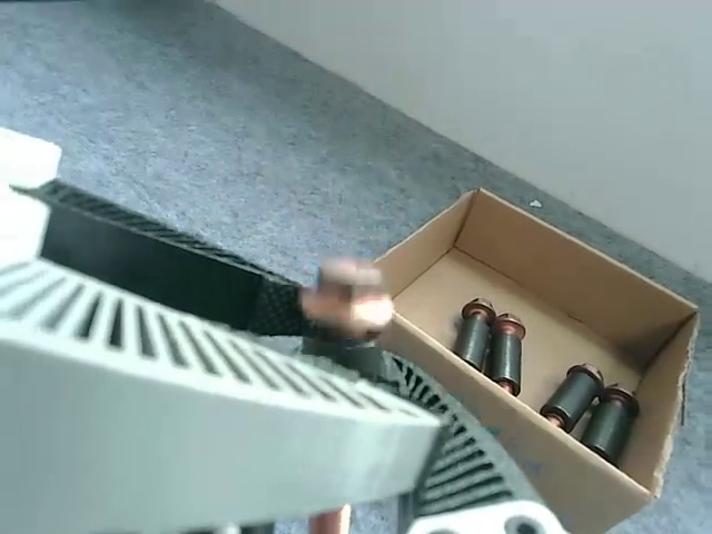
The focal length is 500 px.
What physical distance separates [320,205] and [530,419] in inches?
9.00

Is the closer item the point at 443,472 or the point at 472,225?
the point at 443,472

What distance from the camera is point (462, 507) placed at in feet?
0.255

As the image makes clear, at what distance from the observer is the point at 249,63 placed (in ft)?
1.802

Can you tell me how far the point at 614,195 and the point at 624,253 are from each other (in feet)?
0.173

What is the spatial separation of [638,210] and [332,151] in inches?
10.52

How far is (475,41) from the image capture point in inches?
17.99

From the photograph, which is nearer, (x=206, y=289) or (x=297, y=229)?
(x=206, y=289)

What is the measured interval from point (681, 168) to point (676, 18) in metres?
0.110

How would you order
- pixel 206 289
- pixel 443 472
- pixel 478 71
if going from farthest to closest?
pixel 478 71, pixel 206 289, pixel 443 472

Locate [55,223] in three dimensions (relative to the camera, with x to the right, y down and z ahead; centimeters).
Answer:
(-5.9, -0.8, 9.5)

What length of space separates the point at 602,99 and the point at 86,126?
41.0 centimetres

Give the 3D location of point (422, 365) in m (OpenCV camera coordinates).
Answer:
(0.025, 0.045, 0.231)

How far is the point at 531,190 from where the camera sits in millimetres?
469

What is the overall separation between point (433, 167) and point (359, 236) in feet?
0.463

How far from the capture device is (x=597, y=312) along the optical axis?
0.327 m

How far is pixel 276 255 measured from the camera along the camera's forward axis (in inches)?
12.80

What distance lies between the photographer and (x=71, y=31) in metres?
0.512

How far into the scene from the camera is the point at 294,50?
60.4 centimetres

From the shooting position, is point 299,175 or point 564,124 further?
point 564,124

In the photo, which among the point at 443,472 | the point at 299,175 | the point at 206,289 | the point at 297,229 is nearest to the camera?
the point at 443,472

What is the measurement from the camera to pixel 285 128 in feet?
1.499

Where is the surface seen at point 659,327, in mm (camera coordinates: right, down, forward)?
(177, 37, 308)
